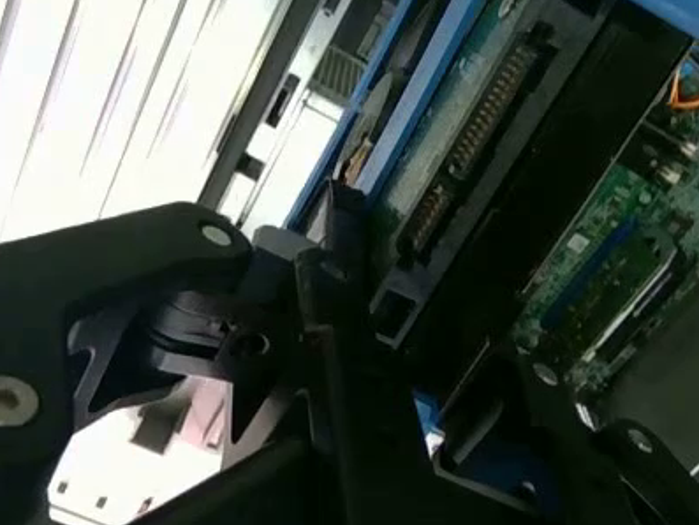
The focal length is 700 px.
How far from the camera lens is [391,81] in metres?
0.187

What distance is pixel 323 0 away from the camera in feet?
0.992

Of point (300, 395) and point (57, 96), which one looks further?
point (57, 96)

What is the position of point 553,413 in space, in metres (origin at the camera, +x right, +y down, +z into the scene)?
(0.032, 0.024, 0.110)

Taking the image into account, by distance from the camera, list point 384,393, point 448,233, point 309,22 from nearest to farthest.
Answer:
point 384,393 < point 448,233 < point 309,22

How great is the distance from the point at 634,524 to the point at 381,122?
120 millimetres

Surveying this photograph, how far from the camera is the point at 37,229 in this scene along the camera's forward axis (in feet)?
1.795

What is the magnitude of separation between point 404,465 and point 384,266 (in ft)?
0.177

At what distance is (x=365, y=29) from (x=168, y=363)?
24.6 centimetres

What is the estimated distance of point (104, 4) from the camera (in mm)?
469

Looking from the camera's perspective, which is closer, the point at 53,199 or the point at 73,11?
the point at 73,11

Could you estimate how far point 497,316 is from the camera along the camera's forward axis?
12.7 centimetres

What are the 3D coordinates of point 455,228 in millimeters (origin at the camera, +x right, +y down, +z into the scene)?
(18, -6, 122)

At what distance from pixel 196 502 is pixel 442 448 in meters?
0.066

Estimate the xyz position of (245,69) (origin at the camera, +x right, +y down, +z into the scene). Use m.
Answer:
(-0.071, -0.132, 0.485)

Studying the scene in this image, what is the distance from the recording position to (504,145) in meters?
0.116

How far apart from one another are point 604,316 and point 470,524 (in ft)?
1.392

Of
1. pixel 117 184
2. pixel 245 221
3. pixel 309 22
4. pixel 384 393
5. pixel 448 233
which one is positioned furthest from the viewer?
pixel 117 184

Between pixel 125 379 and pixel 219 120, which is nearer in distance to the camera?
pixel 125 379

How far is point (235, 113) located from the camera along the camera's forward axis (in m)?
0.327

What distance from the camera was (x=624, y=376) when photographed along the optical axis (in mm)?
560

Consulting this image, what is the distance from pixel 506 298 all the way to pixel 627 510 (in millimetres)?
45

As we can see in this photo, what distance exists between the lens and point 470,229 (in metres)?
0.121
